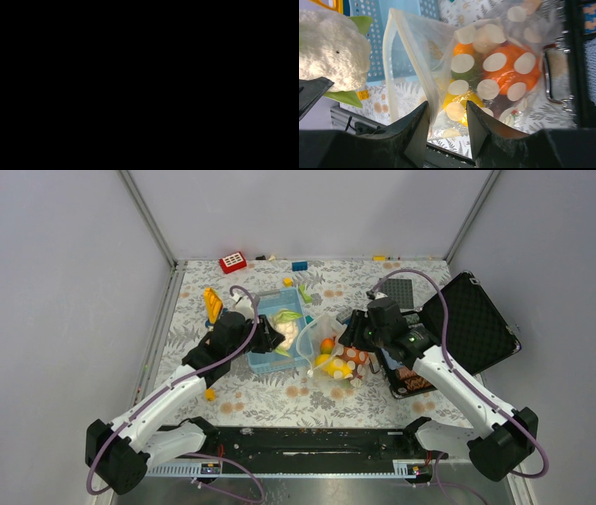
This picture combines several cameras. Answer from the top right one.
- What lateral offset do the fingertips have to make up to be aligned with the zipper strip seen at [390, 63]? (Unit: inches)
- 3.8 in left
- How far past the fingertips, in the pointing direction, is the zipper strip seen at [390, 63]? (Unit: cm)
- 10.9 cm
